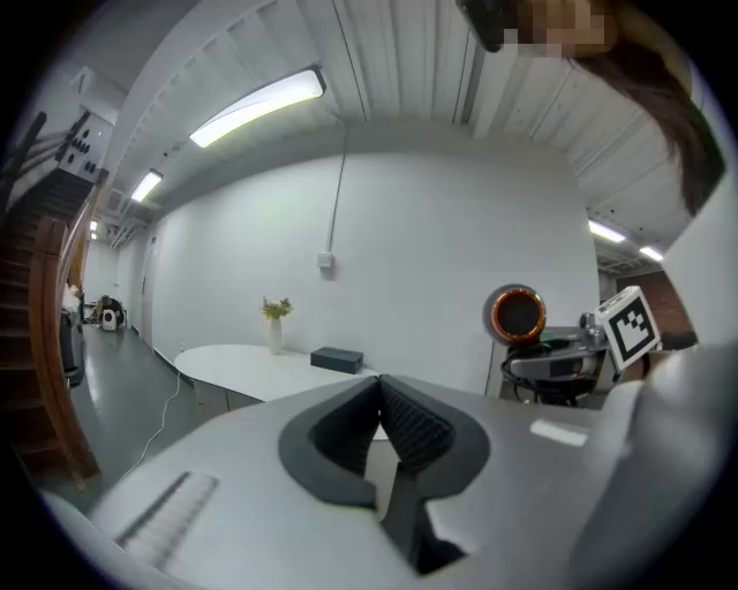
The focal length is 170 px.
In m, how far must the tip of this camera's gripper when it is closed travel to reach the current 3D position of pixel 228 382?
0.68

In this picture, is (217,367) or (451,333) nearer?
(217,367)

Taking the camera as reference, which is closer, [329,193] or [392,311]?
[392,311]

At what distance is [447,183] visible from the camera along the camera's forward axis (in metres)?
0.91

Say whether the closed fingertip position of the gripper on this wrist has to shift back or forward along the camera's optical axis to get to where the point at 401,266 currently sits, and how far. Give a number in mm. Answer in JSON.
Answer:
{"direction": "forward", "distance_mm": 816}

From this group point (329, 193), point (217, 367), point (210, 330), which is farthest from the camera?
point (210, 330)

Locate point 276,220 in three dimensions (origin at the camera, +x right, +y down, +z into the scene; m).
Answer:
(-0.683, -0.528, 1.124)

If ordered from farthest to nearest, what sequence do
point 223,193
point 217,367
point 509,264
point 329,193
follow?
point 223,193
point 329,193
point 509,264
point 217,367

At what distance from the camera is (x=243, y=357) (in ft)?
2.46

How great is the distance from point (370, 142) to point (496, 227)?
1044mm

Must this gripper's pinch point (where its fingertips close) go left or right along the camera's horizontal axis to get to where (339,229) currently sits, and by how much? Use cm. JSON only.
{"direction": "left", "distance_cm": 19.3}

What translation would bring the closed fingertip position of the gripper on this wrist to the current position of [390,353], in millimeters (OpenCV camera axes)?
(101, 270, 788)

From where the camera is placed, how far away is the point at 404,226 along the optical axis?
0.94 metres

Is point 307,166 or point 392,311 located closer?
point 392,311

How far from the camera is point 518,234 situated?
0.80 meters

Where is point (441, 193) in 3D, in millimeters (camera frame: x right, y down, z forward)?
(424, -598, 911)

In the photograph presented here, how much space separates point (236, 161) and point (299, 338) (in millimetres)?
2032

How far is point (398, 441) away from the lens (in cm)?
8.0

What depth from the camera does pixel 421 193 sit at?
36.80 inches

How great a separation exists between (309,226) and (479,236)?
3.381ft

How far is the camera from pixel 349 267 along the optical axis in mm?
982

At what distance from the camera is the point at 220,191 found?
1.34 meters

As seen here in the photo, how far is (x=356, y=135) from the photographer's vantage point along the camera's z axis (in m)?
1.07

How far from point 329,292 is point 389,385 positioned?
0.94 meters

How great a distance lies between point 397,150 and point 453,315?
3.726 ft

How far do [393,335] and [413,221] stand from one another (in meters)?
0.65

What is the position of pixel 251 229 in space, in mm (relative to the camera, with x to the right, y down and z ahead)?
(-927, -497, 1169)
